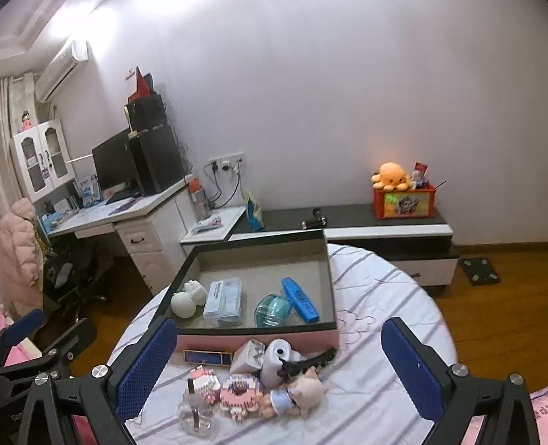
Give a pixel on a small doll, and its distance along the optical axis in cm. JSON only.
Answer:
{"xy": [302, 393], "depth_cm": 21.2}

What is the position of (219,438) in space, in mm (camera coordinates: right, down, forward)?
(-65, 247, 194)

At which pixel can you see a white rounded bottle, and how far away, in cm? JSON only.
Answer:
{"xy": [276, 361], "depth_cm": 24.5}

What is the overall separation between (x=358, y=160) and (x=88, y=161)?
88.54 inches

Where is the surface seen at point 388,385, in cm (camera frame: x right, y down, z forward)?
(13.7, 18.9, 21.9)

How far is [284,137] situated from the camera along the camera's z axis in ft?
4.39

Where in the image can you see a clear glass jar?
(197, 415)

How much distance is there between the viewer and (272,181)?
1473 mm

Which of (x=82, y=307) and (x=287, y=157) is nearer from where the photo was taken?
(x=287, y=157)

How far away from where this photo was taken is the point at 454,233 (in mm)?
1305

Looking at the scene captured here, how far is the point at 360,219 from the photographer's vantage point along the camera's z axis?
123.3cm

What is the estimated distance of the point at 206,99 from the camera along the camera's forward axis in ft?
4.32

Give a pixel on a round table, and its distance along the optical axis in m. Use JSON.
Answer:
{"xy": [381, 296], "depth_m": 0.353}

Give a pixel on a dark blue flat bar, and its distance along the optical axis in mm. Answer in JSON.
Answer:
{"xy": [208, 357], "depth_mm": 299}

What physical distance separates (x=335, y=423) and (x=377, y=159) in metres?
1.32

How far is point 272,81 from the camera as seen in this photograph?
1202mm

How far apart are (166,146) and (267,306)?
4.374ft

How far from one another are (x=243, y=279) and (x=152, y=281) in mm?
1159

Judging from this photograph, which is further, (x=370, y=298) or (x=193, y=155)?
(x=193, y=155)

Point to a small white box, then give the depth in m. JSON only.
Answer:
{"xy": [247, 355], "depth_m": 0.264}

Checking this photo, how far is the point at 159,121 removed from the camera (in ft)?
4.16

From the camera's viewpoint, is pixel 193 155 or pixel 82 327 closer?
pixel 82 327

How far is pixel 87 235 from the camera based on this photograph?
51.25 inches
